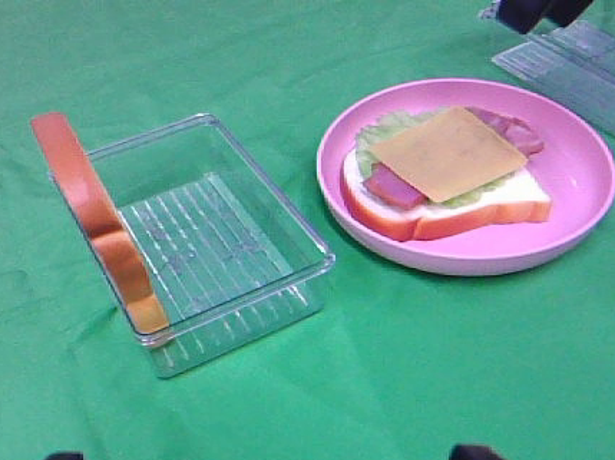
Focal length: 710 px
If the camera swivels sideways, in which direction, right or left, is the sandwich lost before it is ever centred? left
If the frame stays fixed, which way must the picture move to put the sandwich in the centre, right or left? left
